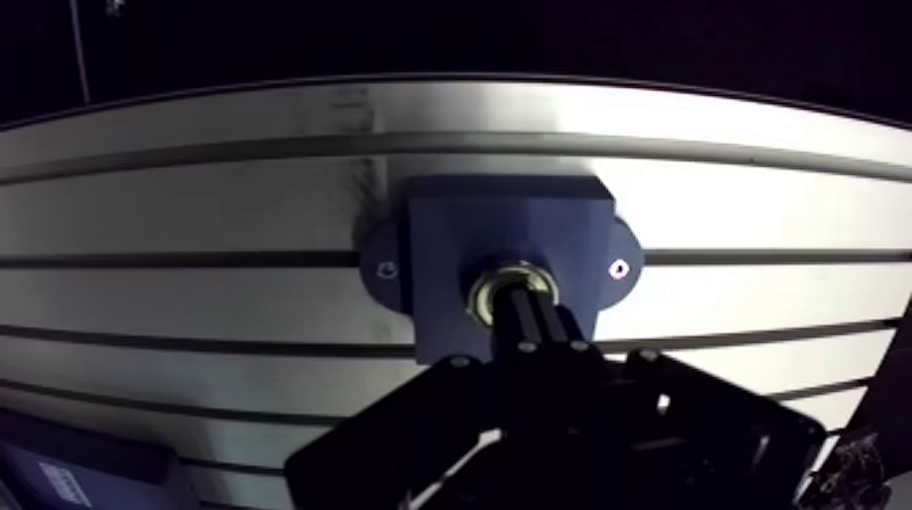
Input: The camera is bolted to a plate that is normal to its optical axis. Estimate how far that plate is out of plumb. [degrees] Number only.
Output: 62
